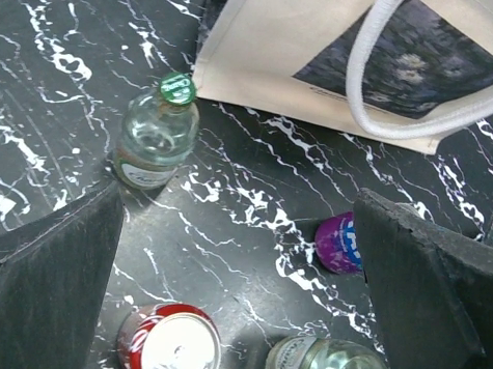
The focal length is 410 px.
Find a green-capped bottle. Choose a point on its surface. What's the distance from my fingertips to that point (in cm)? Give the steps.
Where the fingertips would meet: at (235, 197), depth: about 14.9 cm
Green-capped bottle: at (157, 138), depth: about 31.2 cm
Forward = object depth - fingertip depth = 31.2 - 14.9 = 16.3 cm
Right of the fingertips: about -6.2 cm
Down from the fingertips: about -2.5 cm
Total distance = sqrt(forward^2 + right^2 + down^2) = sqrt(16.3^2 + (-6.2)^2 + (-2.5)^2) = 17.6 cm
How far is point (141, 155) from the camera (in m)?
0.327
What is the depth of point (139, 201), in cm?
41.1
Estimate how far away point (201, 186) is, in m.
0.440
